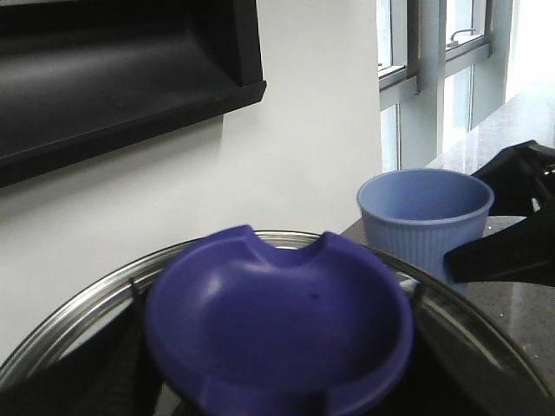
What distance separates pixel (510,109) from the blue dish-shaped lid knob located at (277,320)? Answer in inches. roughly 56.7 inches
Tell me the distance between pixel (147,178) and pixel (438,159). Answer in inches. roughly 31.0 inches
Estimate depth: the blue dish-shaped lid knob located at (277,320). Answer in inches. roughly 4.3 inches
